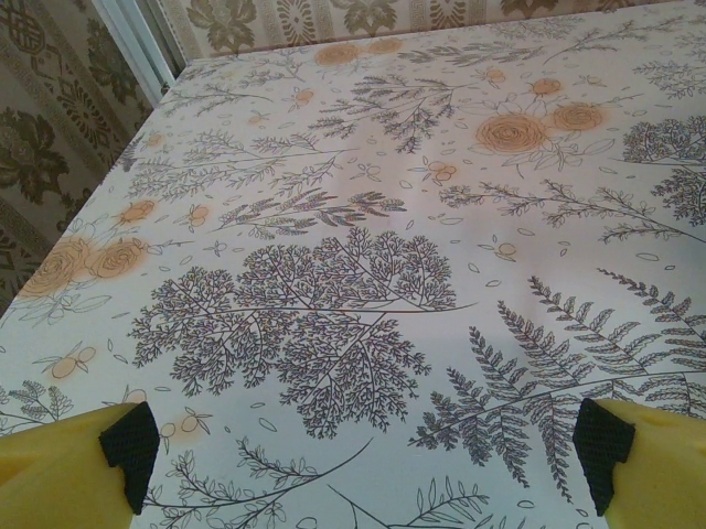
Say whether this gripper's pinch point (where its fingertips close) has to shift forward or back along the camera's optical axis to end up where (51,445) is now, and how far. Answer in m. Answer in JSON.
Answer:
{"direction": "back", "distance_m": 0.022}

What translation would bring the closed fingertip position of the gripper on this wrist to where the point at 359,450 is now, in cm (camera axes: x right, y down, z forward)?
(-0.1, 3.3, 6.2)

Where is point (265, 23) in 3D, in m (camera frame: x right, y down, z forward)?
(-0.088, -0.233, 0.411)

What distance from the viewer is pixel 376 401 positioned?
0.17m

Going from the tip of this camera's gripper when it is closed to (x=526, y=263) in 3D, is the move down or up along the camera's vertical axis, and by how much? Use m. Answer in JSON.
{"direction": "up", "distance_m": 0.035}

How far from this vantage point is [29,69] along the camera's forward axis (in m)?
0.32

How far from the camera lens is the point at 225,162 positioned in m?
0.29

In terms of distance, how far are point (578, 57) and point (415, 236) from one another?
7.86 inches

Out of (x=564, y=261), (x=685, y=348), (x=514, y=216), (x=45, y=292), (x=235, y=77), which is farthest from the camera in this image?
(x=235, y=77)

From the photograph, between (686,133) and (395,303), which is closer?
(395,303)

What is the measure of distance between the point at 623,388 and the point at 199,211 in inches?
9.14

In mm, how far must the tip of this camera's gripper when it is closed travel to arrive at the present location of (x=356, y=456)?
70

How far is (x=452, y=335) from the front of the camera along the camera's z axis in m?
0.18

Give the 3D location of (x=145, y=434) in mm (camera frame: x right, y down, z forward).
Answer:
(-45, 36, 91)

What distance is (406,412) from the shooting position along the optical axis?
0.530 feet

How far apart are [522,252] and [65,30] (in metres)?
0.39

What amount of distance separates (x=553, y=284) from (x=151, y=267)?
204 mm

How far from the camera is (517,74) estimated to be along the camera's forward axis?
29.7 cm

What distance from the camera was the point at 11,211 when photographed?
0.30 metres

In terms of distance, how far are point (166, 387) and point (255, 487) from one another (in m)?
0.06

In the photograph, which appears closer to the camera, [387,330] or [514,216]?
[387,330]

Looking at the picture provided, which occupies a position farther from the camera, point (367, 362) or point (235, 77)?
point (235, 77)

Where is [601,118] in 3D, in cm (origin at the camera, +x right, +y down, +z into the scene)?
(14.5, -8.7, 25.2)

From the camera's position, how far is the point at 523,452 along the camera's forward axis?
0.15 meters

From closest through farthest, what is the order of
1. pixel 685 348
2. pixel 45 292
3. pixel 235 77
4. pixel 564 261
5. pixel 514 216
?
pixel 685 348 < pixel 564 261 < pixel 514 216 < pixel 45 292 < pixel 235 77

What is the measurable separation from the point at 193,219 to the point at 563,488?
22.5 cm

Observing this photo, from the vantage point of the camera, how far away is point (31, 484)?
62mm
